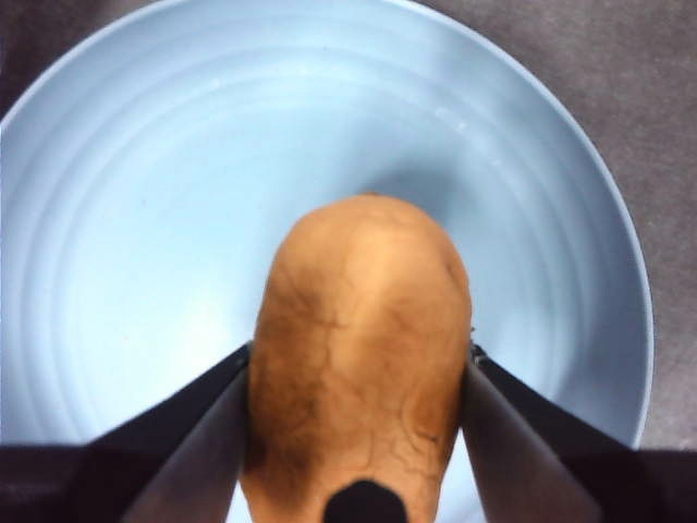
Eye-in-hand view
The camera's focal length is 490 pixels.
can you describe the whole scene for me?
a rounded, orange-brown object that looks like a potato or sweet potato is between the dark gripper fingers, close to the camera. behind it is a round light-blue plate with ridged rings, resting on a dark greyish-brown surface.
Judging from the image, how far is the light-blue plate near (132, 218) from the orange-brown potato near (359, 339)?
about 9 centimetres
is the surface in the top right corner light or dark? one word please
dark
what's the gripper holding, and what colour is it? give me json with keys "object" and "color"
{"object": "rounded potato-like item", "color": "orange-brown"}
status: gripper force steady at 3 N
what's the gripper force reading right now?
it's 3 N
